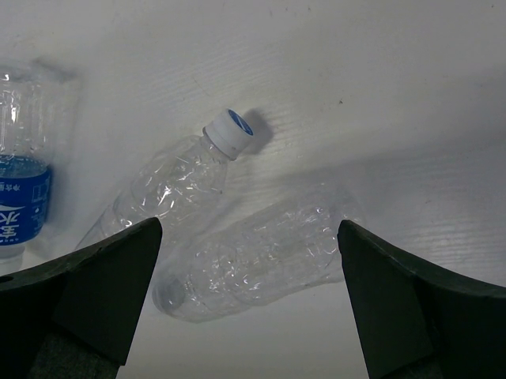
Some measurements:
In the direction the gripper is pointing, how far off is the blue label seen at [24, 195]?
9 cm.
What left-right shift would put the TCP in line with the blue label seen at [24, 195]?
20 cm left.
